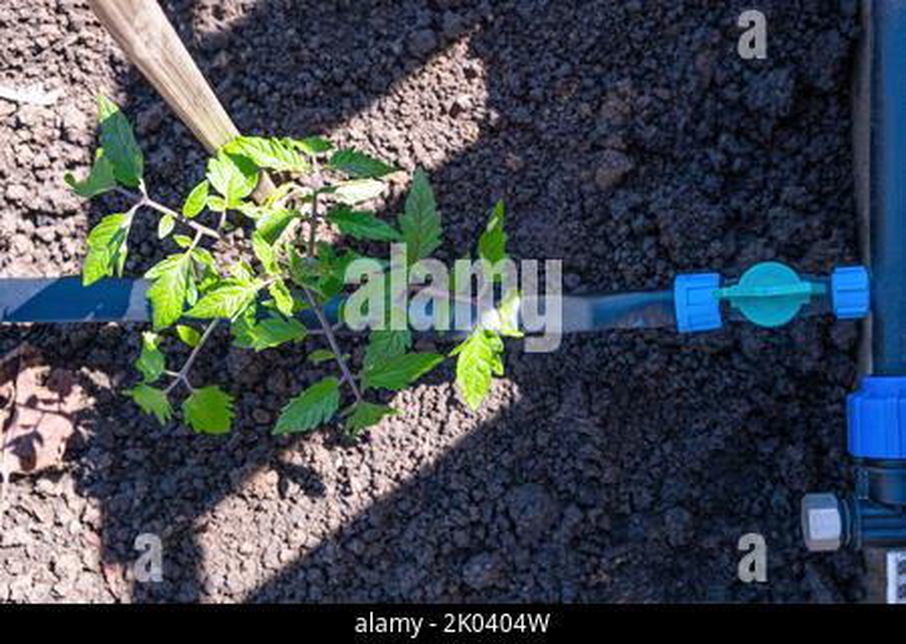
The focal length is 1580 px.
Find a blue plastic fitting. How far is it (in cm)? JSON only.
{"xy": [697, 302], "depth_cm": 80.4}
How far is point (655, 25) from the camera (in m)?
0.94
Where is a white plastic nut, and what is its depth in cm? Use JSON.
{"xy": [822, 522], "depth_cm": 79.3}
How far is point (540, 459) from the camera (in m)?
0.92
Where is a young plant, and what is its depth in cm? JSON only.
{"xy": [276, 272], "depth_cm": 78.4}
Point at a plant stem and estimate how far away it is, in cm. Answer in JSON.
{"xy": [333, 343], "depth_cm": 82.1}
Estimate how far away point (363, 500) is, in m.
0.93
